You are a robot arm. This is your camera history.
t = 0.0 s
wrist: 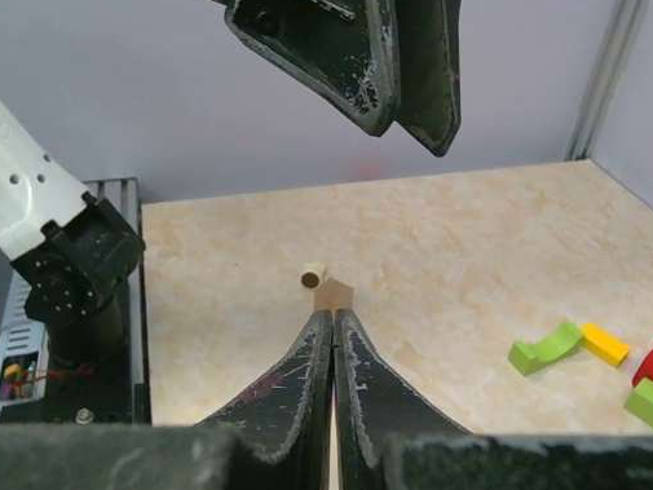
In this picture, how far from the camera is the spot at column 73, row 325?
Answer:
46.6 centimeters.
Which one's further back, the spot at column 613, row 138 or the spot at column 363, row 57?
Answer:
The spot at column 613, row 138.
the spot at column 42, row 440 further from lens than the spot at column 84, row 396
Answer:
No.
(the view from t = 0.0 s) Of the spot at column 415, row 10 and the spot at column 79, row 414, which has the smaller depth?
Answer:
The spot at column 415, row 10.
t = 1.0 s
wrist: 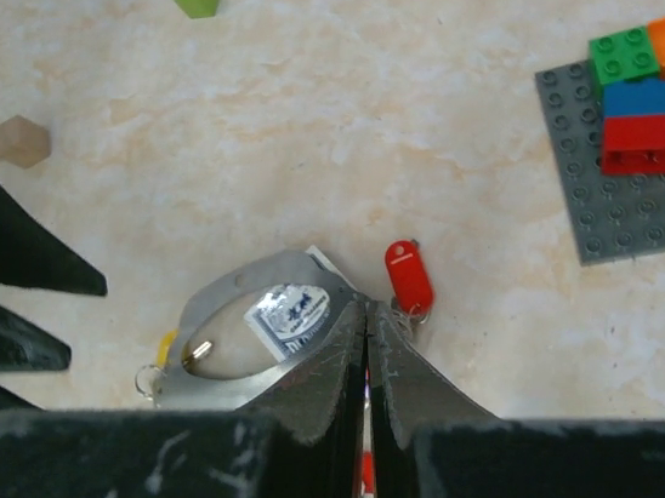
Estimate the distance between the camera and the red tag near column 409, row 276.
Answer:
32.0 centimeters.
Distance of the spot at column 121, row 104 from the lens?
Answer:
47.0 centimeters.
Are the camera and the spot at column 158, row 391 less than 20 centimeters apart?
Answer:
No.
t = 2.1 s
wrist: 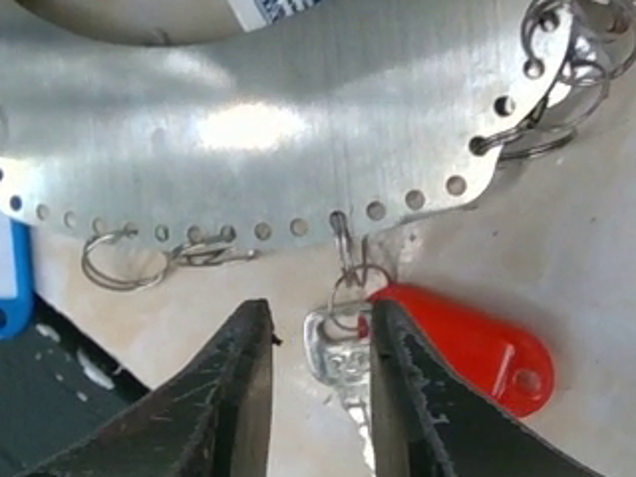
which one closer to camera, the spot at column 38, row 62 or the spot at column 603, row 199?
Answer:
The spot at column 603, row 199.
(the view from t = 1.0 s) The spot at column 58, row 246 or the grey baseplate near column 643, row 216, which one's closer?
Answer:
The spot at column 58, row 246.
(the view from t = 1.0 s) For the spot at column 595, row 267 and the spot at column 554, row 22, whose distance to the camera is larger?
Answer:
The spot at column 554, row 22.
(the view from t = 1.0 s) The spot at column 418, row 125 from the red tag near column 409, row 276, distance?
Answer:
10.7 centimeters.
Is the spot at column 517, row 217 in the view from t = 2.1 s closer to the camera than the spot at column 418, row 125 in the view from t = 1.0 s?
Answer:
Yes.
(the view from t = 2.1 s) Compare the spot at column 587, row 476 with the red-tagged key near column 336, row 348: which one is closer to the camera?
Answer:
The spot at column 587, row 476.
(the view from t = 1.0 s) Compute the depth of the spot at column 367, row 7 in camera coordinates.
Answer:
39.6 centimeters.
